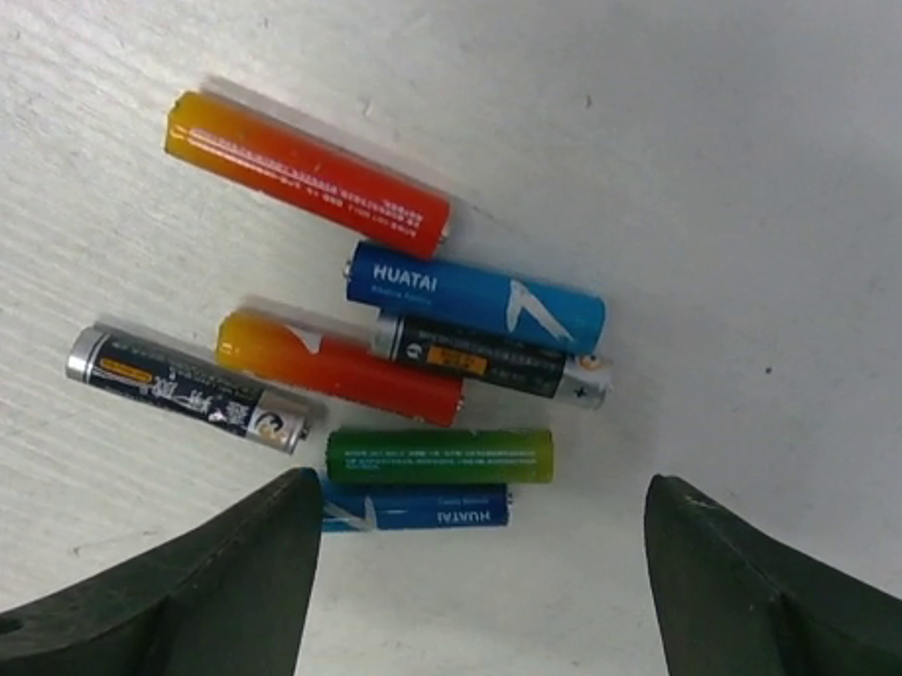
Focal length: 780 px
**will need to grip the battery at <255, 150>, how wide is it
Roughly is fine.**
Close to 11 mm.

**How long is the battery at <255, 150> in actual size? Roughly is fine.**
That's around 43 mm.

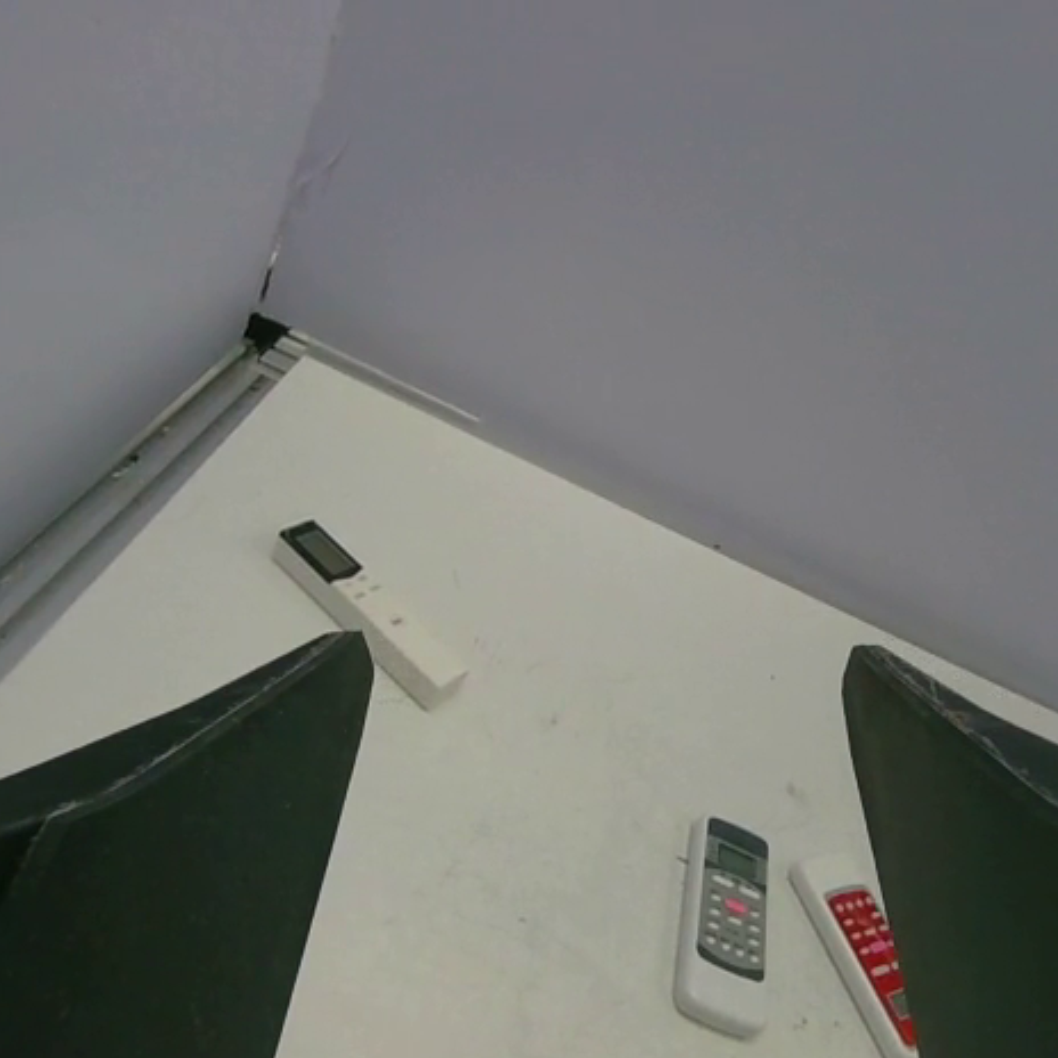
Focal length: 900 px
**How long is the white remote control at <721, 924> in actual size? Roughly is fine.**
That's around 126 mm.

